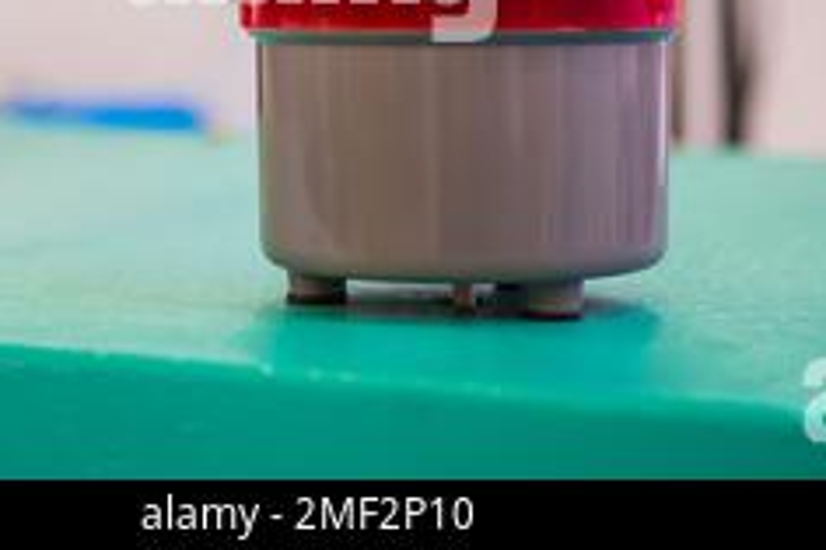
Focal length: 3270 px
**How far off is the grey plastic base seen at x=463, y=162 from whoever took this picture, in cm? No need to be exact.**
73 cm.

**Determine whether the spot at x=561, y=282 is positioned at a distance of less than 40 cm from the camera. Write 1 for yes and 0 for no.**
0

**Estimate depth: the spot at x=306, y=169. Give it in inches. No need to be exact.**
Estimated at 30 in.

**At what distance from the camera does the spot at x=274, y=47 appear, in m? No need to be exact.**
About 0.76 m from the camera.

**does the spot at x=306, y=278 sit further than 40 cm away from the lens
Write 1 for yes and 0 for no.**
1

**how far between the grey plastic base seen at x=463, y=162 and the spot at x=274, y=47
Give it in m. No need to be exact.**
~0.06 m

